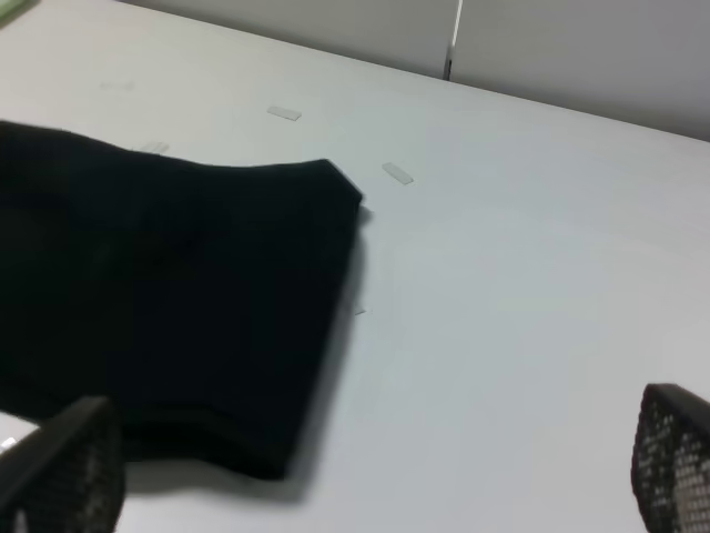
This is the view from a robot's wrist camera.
[request] the surface at (83, 66) or the surface at (273, 228) nearer to camera
Options: the surface at (273, 228) | the surface at (83, 66)
[reply] the surface at (273, 228)
[request] the depth at the surface at (284, 513)?
Options: 374 millimeters | 981 millimeters | 605 millimeters | 1589 millimeters
[reply] 374 millimeters
[request] Which one is closer up, the surface at (470, 43) or the surface at (538, 203)?
Options: the surface at (470, 43) | the surface at (538, 203)
[reply] the surface at (538, 203)
